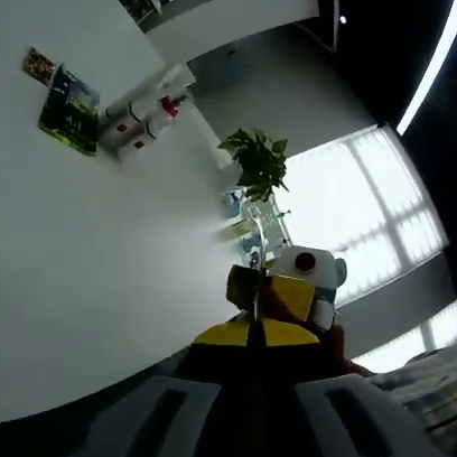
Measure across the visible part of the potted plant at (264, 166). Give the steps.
Real size ≈ 30.9 cm
Edge pixels: (247, 132), (274, 186)
Size in the image = √((274 - 247)² + (186 - 132)²) = 60 px
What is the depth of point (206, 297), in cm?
48.6
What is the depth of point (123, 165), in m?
0.375
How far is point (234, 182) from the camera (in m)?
1.133
